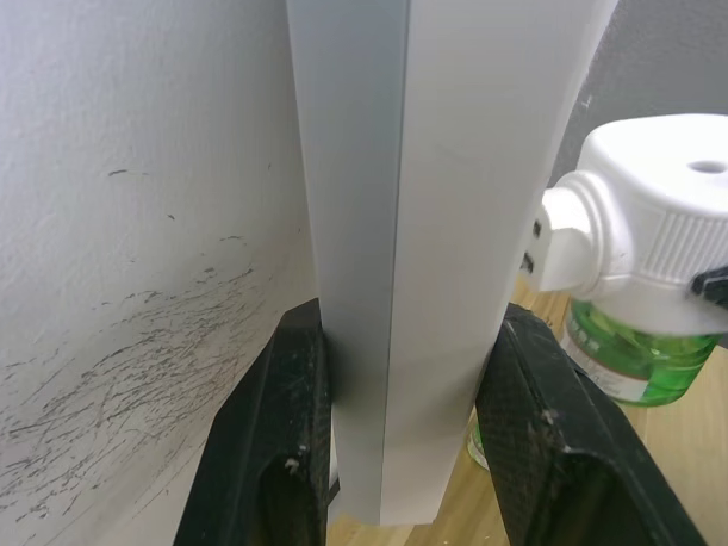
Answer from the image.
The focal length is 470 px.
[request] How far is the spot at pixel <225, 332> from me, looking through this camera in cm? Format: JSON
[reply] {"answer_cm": 12.8}
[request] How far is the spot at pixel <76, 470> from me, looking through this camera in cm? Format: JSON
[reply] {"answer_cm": 10.7}
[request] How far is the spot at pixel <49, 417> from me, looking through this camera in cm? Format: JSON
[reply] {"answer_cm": 9.4}
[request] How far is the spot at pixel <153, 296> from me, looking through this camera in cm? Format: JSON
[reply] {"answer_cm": 10.2}
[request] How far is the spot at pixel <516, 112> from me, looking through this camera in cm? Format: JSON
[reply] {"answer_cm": 5.2}
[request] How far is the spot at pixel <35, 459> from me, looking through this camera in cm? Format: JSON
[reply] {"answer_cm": 9.6}
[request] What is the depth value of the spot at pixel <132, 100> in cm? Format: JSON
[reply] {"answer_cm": 8.0}
